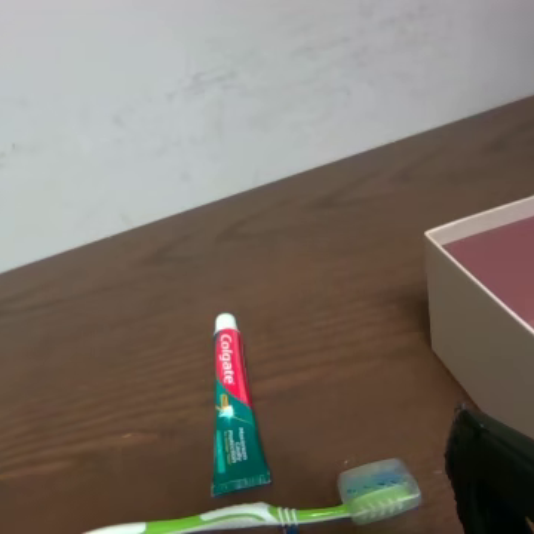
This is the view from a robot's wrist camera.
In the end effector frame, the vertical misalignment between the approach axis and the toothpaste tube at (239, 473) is 15.4 cm down.
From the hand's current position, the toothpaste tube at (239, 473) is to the right.
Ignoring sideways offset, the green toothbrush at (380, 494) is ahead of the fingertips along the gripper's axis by 9.2 cm.
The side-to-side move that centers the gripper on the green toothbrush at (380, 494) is 8.5 cm to the right.
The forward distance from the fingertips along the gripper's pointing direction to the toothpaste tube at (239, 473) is 12.4 cm.
